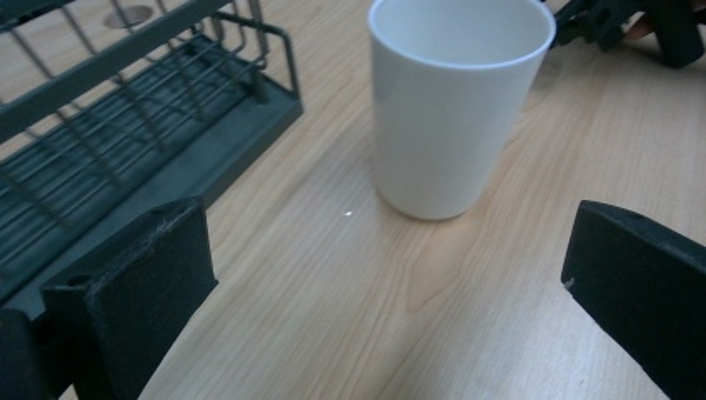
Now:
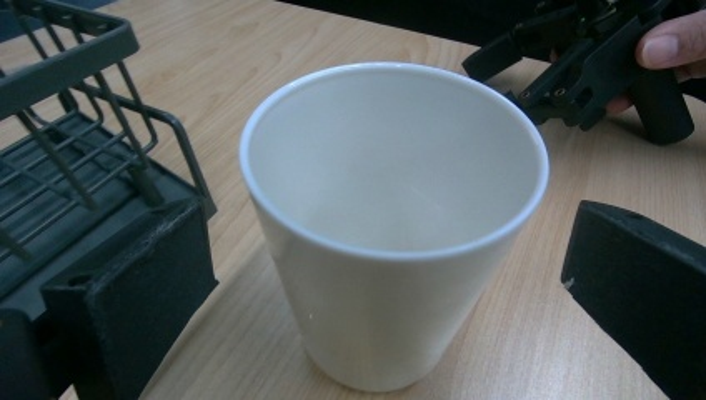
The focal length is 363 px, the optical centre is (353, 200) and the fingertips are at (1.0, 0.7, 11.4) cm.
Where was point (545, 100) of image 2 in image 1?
[570, 23]
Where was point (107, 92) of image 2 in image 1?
[235, 14]
